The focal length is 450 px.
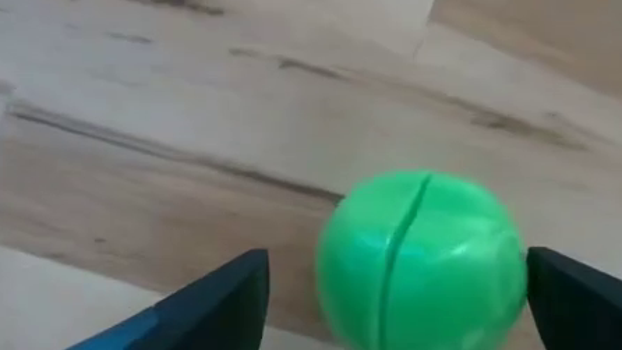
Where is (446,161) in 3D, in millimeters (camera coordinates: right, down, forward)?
(40, -4, 130)

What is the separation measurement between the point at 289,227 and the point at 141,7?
2.86 inches

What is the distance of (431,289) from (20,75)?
0.120 metres

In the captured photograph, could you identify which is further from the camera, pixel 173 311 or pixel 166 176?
pixel 166 176

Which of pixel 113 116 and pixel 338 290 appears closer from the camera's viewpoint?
pixel 338 290

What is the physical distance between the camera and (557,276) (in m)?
0.085

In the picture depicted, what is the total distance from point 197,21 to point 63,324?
9.2cm

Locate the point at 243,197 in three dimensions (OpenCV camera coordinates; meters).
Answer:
(-0.019, 0.006, 0.130)

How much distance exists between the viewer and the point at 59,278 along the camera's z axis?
13.1cm

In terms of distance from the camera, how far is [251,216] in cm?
13.1

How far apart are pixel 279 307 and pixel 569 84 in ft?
0.358

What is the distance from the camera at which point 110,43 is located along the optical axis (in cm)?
12.9

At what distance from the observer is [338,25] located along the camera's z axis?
0.129 m

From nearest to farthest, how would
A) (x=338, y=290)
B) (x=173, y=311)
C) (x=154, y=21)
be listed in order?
(x=173, y=311) < (x=338, y=290) < (x=154, y=21)

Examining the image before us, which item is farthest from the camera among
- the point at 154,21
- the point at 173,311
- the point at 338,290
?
the point at 154,21

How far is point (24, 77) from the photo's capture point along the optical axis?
0.424 feet

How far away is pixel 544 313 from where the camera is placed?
0.091m

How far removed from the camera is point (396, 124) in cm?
13.0

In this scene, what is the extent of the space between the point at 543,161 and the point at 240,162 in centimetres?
9.0

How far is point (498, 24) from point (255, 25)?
7.0 cm

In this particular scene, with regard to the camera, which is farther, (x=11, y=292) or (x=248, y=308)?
(x=11, y=292)

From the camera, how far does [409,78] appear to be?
0.129 meters

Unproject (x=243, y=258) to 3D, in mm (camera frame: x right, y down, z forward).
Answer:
(-14, 18, 99)
